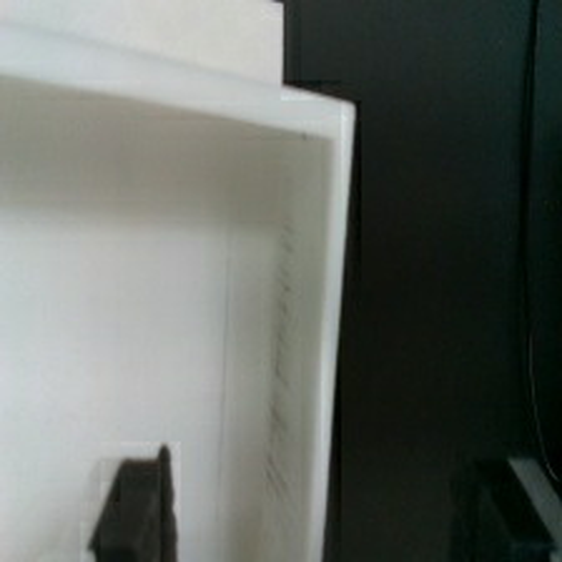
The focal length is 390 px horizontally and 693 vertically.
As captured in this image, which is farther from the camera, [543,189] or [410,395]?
[543,189]

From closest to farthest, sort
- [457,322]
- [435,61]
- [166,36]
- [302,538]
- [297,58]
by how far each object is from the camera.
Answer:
[302,538] < [166,36] < [297,58] < [435,61] < [457,322]

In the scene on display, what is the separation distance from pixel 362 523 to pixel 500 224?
0.161m

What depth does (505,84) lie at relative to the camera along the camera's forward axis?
11.05 inches

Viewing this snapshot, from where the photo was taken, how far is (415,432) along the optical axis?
11.13 inches

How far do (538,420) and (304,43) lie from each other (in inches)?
11.56

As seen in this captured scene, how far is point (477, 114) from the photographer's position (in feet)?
0.892

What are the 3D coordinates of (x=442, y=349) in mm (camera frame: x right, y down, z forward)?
(113, 30, 285)

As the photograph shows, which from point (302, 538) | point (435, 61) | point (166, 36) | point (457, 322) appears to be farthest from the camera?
point (457, 322)

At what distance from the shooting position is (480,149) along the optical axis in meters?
0.277

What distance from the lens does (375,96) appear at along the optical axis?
0.760 ft

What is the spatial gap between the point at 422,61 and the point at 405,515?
0.583 feet

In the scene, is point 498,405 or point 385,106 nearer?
point 385,106

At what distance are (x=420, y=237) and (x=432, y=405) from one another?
74 mm

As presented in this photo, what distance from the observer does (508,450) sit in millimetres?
338

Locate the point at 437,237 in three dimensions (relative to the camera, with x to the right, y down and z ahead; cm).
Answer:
(10.3, -1.5, 26.9)

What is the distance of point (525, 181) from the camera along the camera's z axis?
30.4cm

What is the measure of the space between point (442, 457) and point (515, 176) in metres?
0.130

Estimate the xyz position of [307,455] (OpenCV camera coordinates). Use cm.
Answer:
(0.5, 2.3, 9.2)

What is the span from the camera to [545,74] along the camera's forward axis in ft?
0.983

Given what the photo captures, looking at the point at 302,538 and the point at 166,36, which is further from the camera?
the point at 166,36

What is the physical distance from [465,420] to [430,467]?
38 millimetres

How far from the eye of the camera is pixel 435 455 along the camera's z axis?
296 millimetres
